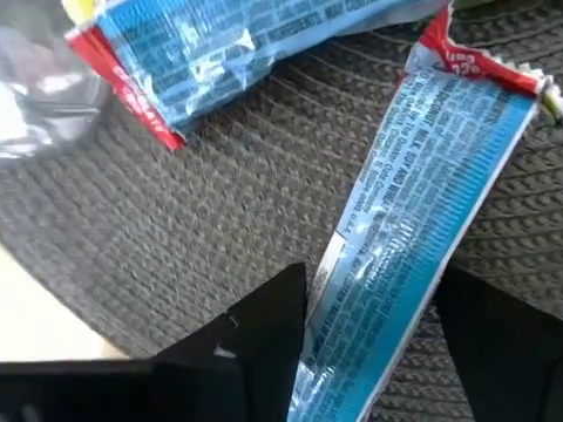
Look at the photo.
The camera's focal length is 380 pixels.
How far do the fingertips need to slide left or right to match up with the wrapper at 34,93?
About 9.6 cm left, I think.

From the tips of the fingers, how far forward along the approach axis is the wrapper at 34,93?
1.4 cm.

